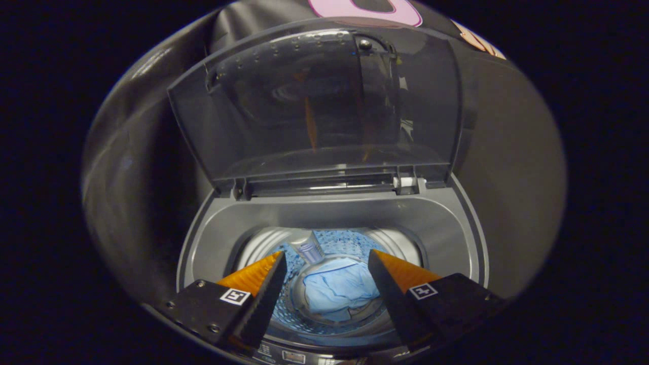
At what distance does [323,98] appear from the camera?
5.56 inches

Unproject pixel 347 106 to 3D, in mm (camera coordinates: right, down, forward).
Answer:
(18, -96, 148)

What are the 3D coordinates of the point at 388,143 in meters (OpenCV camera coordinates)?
(0.070, -0.062, 0.180)

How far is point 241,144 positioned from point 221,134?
0.034 m

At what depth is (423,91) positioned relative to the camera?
5.01 inches

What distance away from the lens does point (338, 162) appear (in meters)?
0.205

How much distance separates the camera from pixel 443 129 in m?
0.159

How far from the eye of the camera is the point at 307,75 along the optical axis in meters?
0.120

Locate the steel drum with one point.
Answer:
(263,243)

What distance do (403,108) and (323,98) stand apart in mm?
86

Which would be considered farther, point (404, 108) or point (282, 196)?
point (282, 196)

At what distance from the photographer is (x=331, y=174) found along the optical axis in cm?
20.8

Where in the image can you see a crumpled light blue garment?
(337,289)

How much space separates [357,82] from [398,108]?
0.180 ft

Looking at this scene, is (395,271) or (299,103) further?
(299,103)

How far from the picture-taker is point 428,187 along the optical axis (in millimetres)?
200

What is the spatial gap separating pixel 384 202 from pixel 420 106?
0.136 m

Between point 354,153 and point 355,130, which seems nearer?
point 355,130

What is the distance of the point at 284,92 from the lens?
134mm

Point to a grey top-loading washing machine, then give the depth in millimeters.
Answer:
[334, 210], 197 millimeters
